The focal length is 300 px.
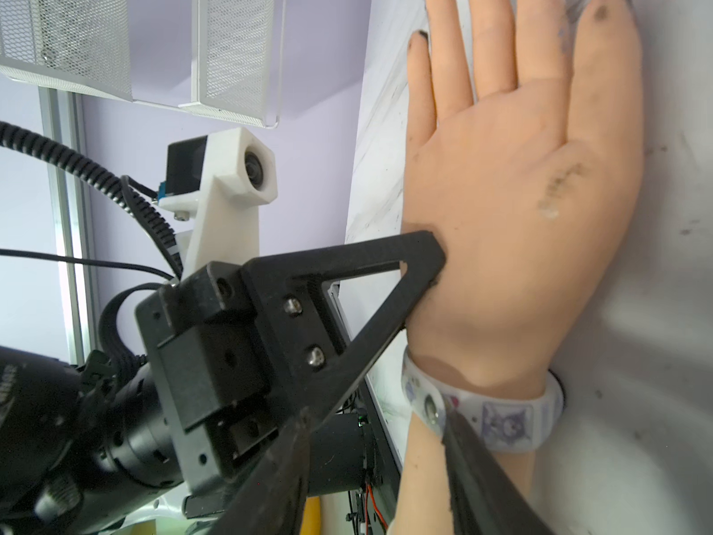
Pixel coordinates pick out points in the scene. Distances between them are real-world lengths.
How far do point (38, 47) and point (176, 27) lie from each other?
0.153m

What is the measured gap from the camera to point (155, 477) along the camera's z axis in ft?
0.441

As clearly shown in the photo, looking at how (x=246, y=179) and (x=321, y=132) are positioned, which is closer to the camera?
(x=246, y=179)

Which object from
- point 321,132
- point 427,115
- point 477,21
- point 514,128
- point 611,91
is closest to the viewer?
point 611,91

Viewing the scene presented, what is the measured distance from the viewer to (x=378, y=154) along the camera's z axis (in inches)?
13.77

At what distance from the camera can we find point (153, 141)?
45.9 centimetres

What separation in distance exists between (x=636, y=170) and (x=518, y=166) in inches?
1.19

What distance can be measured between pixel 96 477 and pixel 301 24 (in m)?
0.535

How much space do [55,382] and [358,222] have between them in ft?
1.100

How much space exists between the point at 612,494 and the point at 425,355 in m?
0.068

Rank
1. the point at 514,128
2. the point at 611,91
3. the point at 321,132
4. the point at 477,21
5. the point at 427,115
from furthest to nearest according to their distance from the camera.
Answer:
the point at 321,132
the point at 427,115
the point at 477,21
the point at 514,128
the point at 611,91

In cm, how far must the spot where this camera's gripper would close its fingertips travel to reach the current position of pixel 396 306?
4.3

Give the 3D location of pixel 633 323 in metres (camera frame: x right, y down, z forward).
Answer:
(0.084, 0.016, 0.086)

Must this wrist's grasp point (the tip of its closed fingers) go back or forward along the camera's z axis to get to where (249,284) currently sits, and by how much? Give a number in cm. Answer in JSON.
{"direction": "forward", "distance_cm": 2.6}

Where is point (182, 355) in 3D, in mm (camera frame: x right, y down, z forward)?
(-57, 27, 102)

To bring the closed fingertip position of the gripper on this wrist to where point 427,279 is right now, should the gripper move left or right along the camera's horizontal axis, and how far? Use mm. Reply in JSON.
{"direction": "right", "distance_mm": 22}

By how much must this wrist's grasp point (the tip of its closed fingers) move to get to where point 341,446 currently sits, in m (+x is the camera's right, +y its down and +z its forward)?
(-0.019, 0.104, 0.184)

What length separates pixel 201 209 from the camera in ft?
0.475

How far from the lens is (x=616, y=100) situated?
2.98 inches

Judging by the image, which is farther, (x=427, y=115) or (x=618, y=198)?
(x=427, y=115)

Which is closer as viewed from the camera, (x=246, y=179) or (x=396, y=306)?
(x=396, y=306)

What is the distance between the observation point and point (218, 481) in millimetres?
94

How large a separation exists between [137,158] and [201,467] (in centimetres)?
50.1

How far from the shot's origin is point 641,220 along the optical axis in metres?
0.084

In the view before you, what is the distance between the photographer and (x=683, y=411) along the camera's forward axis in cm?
7.4

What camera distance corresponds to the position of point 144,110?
0.445 meters

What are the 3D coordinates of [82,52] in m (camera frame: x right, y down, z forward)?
(-0.334, -0.245, 0.381)
